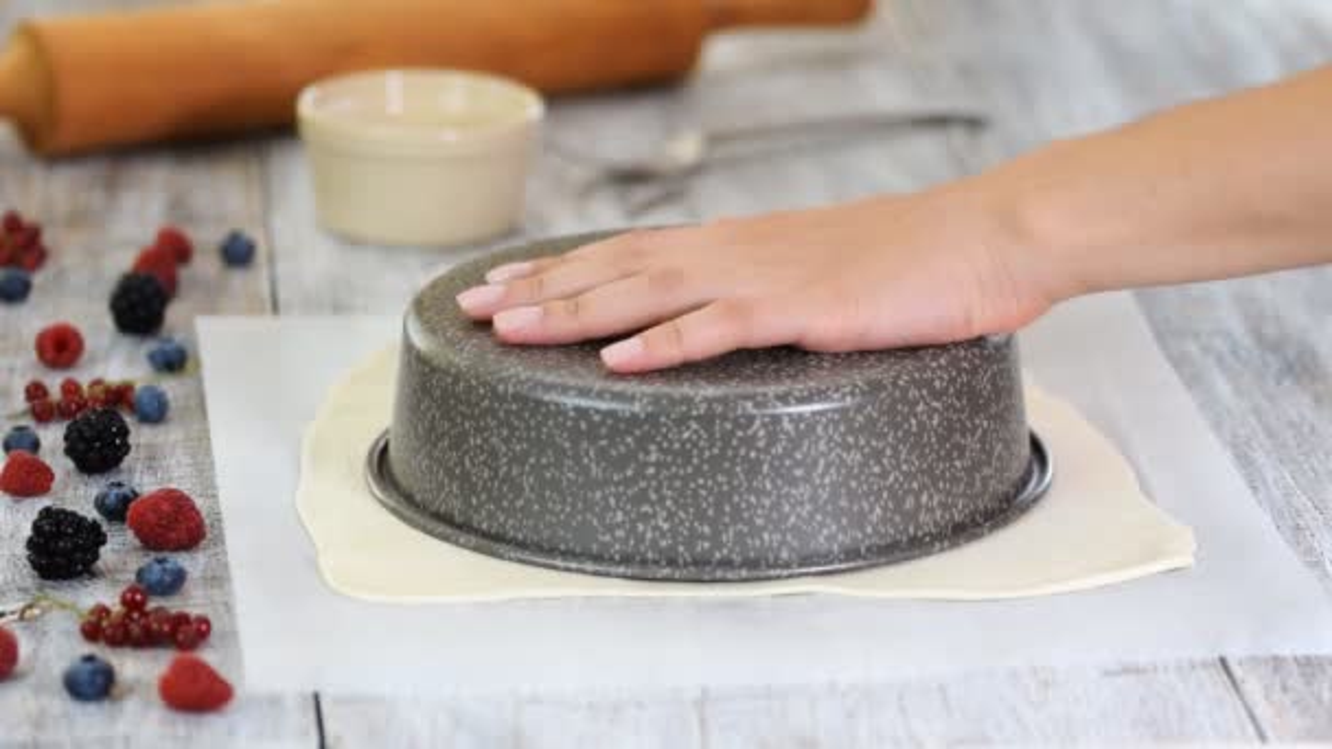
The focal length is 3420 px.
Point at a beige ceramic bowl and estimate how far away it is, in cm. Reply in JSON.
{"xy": [419, 154], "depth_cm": 137.2}
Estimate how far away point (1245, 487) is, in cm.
114.8
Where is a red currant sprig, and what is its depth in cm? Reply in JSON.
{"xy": [143, 625], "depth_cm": 101.8}
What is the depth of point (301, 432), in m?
1.185
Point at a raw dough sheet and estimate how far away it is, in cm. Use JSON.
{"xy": [973, 570], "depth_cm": 107.0}
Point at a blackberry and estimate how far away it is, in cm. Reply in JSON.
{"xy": [64, 544], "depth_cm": 105.0}
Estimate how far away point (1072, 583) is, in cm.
106.4
